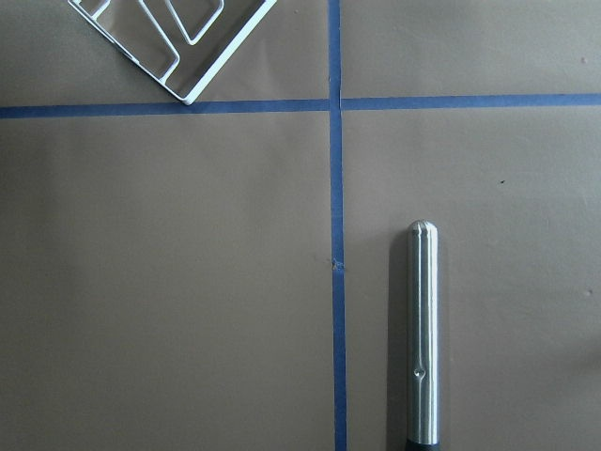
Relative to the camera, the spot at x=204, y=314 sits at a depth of 36 centimetres.
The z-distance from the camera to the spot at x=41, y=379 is 36 centimetres.
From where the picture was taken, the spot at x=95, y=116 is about 36 centimetres away.
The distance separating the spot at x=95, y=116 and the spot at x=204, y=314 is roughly 19 centimetres.
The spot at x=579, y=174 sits 36 centimetres from the camera.
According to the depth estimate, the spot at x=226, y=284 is 36 centimetres from the camera.
